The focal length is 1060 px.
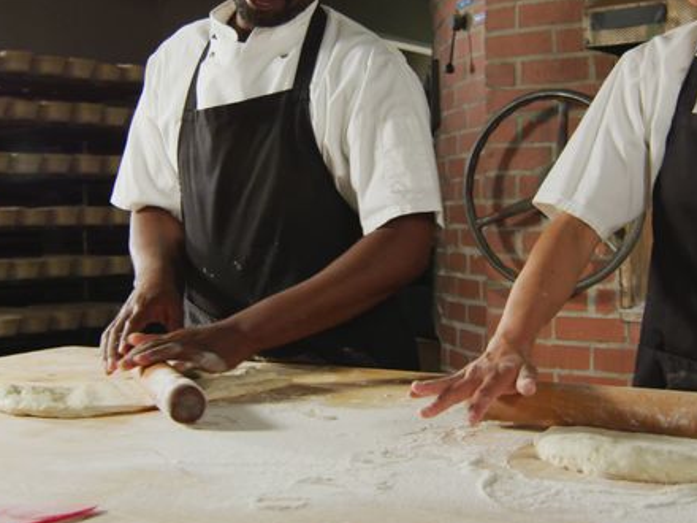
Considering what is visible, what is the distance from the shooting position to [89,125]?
4745 millimetres

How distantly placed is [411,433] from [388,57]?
0.92 meters

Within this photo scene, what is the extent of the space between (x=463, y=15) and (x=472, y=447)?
3.25m

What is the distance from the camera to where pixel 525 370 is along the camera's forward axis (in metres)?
1.35

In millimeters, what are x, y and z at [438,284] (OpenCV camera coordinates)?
(380, 95, 4442)

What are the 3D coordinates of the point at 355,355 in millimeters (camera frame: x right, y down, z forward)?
(16, 178, 2031)

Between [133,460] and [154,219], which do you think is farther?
[154,219]

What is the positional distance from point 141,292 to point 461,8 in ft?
8.61

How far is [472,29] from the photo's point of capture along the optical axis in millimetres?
4169

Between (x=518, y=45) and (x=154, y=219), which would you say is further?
(x=518, y=45)

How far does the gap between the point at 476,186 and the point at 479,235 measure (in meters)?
0.20

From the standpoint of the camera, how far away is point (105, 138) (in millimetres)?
4937

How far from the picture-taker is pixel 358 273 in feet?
6.13

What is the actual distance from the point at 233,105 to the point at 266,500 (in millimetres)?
1191

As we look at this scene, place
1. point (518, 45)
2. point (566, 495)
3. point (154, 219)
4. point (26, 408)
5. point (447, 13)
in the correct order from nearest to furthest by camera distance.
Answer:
point (566, 495) < point (26, 408) < point (154, 219) < point (518, 45) < point (447, 13)

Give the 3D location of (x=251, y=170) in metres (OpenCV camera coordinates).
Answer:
(-0.19, -0.18, 2.06)

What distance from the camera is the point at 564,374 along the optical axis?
3551 millimetres

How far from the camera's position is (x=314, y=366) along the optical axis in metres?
1.86

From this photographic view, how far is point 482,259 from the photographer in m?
3.95

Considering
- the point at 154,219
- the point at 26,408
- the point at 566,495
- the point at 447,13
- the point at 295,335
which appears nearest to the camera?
the point at 566,495

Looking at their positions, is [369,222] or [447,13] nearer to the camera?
[369,222]

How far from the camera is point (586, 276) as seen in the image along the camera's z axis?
345 centimetres

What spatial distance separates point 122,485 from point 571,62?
8.91 feet
